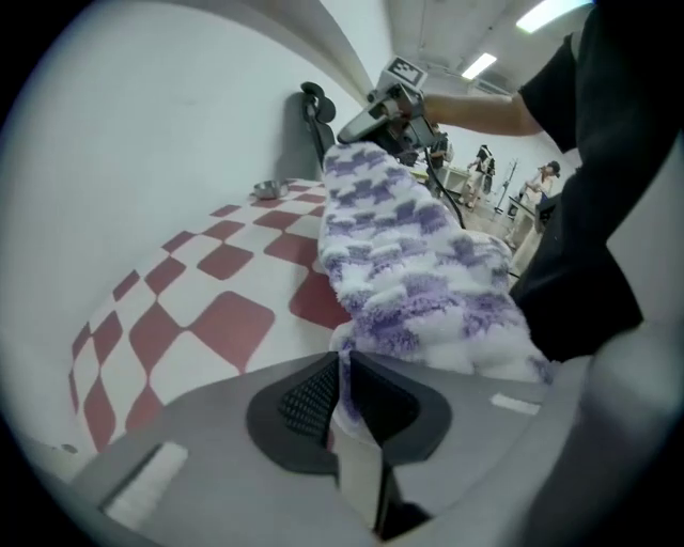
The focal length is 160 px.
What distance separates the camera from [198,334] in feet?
0.42

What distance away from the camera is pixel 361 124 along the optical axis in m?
0.19

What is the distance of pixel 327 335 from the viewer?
0.14 meters

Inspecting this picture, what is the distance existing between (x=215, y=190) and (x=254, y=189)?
0.12 m

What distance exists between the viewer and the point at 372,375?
80 millimetres

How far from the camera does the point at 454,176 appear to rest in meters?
3.20

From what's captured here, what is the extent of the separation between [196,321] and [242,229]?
195mm

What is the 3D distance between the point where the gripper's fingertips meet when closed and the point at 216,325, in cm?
14.0

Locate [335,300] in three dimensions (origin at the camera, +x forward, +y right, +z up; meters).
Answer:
(0.173, -0.006, -0.030)

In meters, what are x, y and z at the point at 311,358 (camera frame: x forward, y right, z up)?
(0.096, -0.019, -0.055)

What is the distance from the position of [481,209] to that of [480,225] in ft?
3.13

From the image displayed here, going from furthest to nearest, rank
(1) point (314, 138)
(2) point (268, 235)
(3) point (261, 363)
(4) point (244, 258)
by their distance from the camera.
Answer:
(1) point (314, 138) > (2) point (268, 235) > (4) point (244, 258) > (3) point (261, 363)

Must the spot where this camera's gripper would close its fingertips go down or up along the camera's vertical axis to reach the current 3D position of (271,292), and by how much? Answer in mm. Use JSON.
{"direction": "up", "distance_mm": 32}

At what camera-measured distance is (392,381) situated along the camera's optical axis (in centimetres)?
6.7

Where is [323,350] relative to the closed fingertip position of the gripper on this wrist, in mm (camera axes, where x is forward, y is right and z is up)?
(24, -23, -15)

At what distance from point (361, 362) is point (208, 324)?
0.521 feet

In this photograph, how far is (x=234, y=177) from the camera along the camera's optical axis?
402mm

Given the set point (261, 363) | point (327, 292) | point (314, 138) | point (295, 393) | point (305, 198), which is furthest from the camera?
point (314, 138)

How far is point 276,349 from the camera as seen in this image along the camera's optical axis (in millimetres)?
131

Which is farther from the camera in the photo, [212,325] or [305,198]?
[305,198]

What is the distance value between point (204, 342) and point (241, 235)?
0.20m

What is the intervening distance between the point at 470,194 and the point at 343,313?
14.150 ft

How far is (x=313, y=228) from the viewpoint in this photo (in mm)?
285

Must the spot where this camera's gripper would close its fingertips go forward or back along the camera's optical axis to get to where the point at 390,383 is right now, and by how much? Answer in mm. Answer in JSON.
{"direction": "back", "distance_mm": 43}

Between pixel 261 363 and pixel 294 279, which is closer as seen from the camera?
pixel 261 363

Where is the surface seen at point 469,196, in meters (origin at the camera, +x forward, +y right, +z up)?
(2.850, 2.898, 1.744)

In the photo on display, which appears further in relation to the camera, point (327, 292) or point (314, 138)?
point (314, 138)
